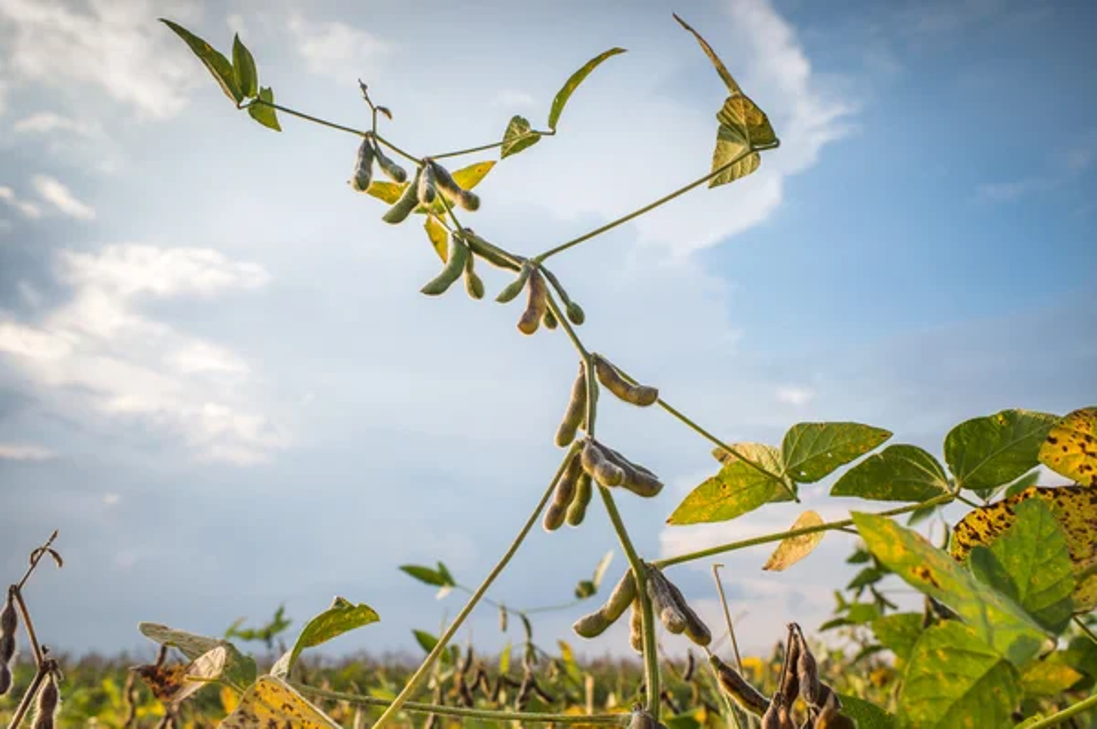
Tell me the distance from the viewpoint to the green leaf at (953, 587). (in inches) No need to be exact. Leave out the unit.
21
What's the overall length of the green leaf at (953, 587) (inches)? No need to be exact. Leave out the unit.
3
